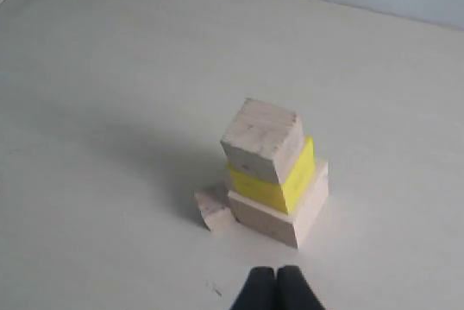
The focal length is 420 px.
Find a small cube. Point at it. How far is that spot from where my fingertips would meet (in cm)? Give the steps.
Where the fingertips would meet: at (276, 299), depth ≈ 12.0 cm
Small cube: at (263, 141), depth ≈ 34.1 cm
Forward = object depth - fingertip depth = 34.1 - 12.0 = 22.1 cm
Right of the fingertips ≈ -0.7 cm
Down from the fingertips ≈ -6.5 cm
Straight-line distance = √(forward² + right² + down²) = √(22.1² + (-0.7)² + (-6.5)²) = 23.0 cm
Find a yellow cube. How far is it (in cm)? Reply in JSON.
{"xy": [280, 197], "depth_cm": 39.6}
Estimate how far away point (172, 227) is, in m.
0.532
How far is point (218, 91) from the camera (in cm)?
63.5
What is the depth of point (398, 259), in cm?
47.2
